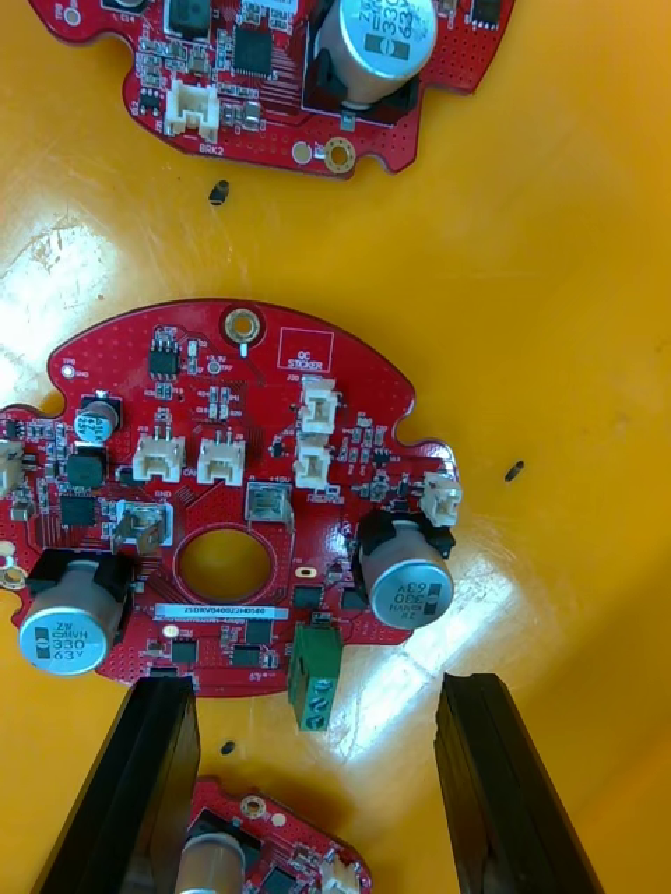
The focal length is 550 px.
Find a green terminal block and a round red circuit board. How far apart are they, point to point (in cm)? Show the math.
Green terminal block: at (315, 660), depth ~ 11.4 cm
Round red circuit board: at (462, 53), depth ~ 10.0 cm
Difference across the image ~ 12.0 cm
Depth difference = 11.4 - 10.0 = 1.4 cm
Distance = sqrt(difference across the image**2 + depth difference**2) = sqrt(12.0**2 + 1.4**2) = 12.1 cm
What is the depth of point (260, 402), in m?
0.100
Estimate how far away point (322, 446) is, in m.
0.099
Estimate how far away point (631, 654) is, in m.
0.142
